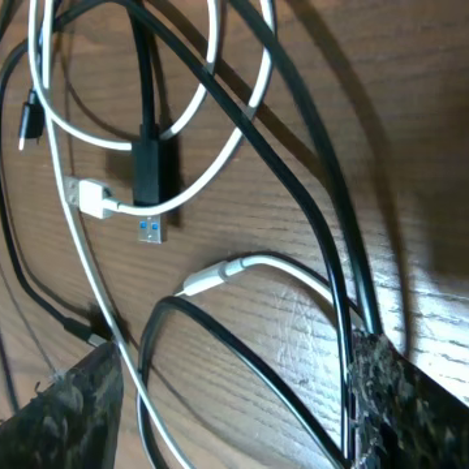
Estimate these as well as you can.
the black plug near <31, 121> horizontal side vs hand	left
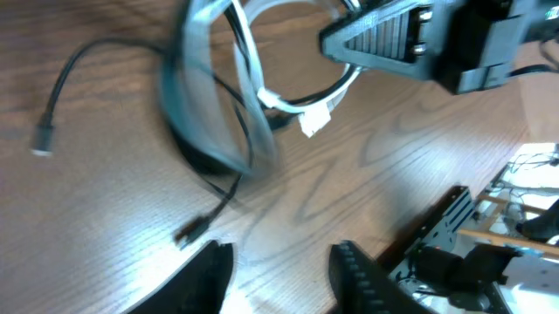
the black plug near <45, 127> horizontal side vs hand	left
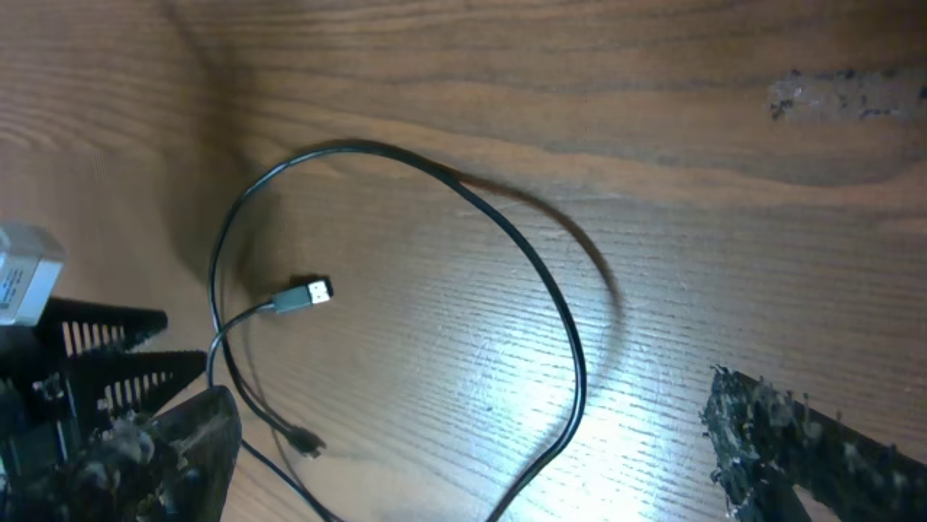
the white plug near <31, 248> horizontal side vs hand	left
